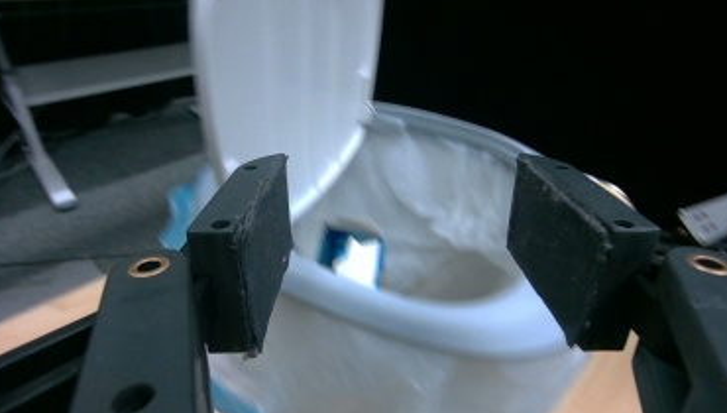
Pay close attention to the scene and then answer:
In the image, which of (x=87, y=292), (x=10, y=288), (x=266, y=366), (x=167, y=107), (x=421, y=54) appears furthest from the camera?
(x=167, y=107)

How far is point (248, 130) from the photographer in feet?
0.614

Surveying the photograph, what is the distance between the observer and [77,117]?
198.2 centimetres

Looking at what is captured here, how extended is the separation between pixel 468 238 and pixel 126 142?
2.053 m

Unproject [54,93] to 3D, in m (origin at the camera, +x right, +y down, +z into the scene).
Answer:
(-1.211, -0.444, 1.674)

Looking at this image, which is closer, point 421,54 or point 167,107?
point 421,54

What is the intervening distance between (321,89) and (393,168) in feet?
0.336

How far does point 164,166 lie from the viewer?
1.848 metres

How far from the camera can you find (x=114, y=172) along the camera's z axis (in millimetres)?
1771

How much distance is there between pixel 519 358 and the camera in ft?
0.516

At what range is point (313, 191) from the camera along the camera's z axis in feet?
0.853

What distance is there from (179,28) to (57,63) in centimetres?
60.3

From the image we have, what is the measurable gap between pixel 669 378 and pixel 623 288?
16 millimetres

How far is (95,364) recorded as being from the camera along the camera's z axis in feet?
0.181

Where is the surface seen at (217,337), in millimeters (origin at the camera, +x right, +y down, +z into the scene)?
(-28, 25, 82)

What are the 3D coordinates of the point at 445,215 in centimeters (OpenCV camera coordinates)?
(6.2, 0.6, 32.0)

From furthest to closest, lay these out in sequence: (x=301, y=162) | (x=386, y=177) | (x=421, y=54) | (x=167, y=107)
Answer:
(x=167, y=107)
(x=421, y=54)
(x=386, y=177)
(x=301, y=162)

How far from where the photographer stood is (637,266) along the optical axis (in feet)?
0.244

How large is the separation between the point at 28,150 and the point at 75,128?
0.307m

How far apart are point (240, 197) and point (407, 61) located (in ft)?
5.761

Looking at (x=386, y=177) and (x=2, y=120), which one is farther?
(x=2, y=120)

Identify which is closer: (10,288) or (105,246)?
(10,288)

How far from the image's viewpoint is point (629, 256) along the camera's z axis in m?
0.074
